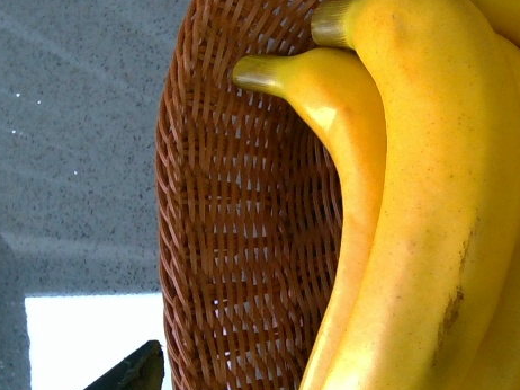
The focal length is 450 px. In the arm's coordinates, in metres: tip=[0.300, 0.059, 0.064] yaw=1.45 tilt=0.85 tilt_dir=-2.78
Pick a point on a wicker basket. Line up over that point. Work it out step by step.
Wicker basket: at (249, 191)
Where the gripper would land: (382, 354)
Gap right in the picture ~ -0.086 m
Gap up in the picture ~ 0.077 m
Picture right, in the arm's axes = (cos(yaw), sin(yaw)) = (cos(1.45), sin(1.45)) = (0.121, 0.993)
Picture up, in the arm's axes = (-sin(yaw), cos(yaw)) = (-0.993, 0.121)
Move = gap right * picture right + gap up * picture up = -0.086 * (0.121, 0.993) + 0.077 * (-0.993, 0.121) = (-0.087, -0.076) m
Target = tip + move = (0.300, 0.059) + (-0.087, -0.076) = (0.213, -0.017) m
Distance to move = sqrt((-0.087)**2 + (-0.076)**2) = 0.116 m
Lined up to begin with (within 0.02 m)? 0.116 >= 0.02, so no
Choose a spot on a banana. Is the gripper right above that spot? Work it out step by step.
Banana: at (431, 53)
Where the gripper would land: (382, 354)
Gap right in the picture ~ 0.018 m
Gap up in the picture ~ 0.081 m
Picture right, in the arm's axes = (cos(yaw), sin(yaw)) = (cos(1.45), sin(1.45)) = (0.121, 0.993)
Picture up, in the arm's axes = (-sin(yaw), cos(yaw)) = (-0.993, 0.121)
Move = gap right * picture right + gap up * picture up = 0.018 * (0.121, 0.993) + 0.081 * (-0.993, 0.121) = (-0.078, 0.028) m
Target = tip + move = (0.300, 0.059) + (-0.078, 0.028) = (0.222, 0.087) m
Distance to move = sqrt((-0.078)**2 + 0.028**2) = 0.083 m
Lined up (within 0.02 m)? 0.083 >= 0.02, so no
